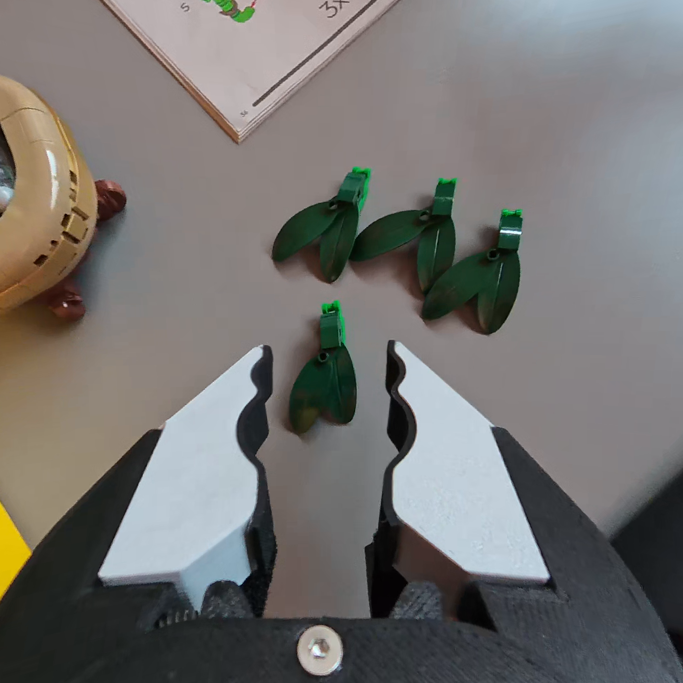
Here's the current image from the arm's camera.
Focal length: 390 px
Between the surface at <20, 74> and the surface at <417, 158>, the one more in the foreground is the surface at <417, 158>.
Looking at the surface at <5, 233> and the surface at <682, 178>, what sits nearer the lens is the surface at <5, 233>.
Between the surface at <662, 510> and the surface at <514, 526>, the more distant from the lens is the surface at <662, 510>.
